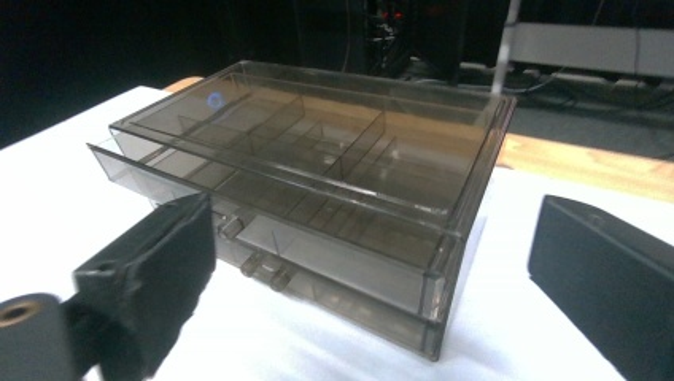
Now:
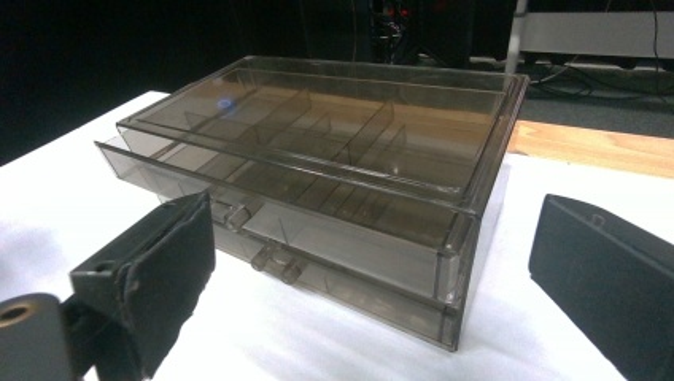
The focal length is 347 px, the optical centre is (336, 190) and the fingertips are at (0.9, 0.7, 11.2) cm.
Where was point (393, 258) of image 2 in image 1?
[381, 275]
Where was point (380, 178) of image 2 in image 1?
[369, 196]
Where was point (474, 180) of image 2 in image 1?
[461, 202]
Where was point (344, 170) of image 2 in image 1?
[333, 186]
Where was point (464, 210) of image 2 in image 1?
[451, 232]
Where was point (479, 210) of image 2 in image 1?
[464, 232]
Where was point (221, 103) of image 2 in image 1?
[214, 108]
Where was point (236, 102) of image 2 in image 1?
[228, 107]
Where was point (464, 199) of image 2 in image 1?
[451, 221]
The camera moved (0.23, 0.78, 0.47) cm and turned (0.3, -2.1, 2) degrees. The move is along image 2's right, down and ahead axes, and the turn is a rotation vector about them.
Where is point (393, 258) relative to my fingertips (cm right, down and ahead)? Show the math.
Match in image 1: (381, 275)
Lens distortion: small
With the camera's turn undone = (381, 275) rotated by (-0.3, 2.1, -2) degrees = (397, 276)
Parallax in y = 276 − 258 = 18 px
Pixels from centre = 276 − 190 = 86 px
Depth = (focal length × move down − pixels from centre × move ahead) / parallax = (347 × 0.78 − 86 × 0.47) / 18 = (270.66 − 40.42) / 18 = 230.24 / 18 = 12.8 cm
Right of the camera = (x − centre x) × depth / focal length = (393 − 336) × 12.8 / 347 = 2.1 cm
Down from the camera = (y − centre y) × depth / focal length = (258 − 190) × 12.8 / 347 = 2.5 cm
Offset = (right, down, depth) − fingertips = (2.1, 2.5, 12.8) − (0.9, 0.7, 11.2) = (1.2, 1.8, 1.6) cm
Between the fingers? no
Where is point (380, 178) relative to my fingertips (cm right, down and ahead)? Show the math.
Match in image 1: (369, 196)
Lens distortion: small
With the camera's turn undone = (369, 196) rotated by (-0.3, 2.1, -2) degrees = (382, 196)
Parallax in y = 196 − 178 = 18 px
Pixels from centre = 196 − 190 = 6 px
Depth = (focal length × move down − pixels from centre × move ahead) / parallax = (347 × 0.78 − 6 × 0.47) / 18 = (270.66 − 2.82) / 18 = 267.84 / 18 = 14.9 cm
Right of the camera = (x − centre x) × depth / focal length = (380 − 336) × 14.9 / 347 = 1.9 cm
Down from the camera = (y − centre y) × depth / focal length = (178 − 190) × 14.9 / 347 = -0.5 cm
Offset = (right, down, depth) − fingertips = (1.9, -0.5, 14.9) − (0.9, 0.7, 11.2) = (1.0, -1.2, 3.7) cm
Between the fingers? no
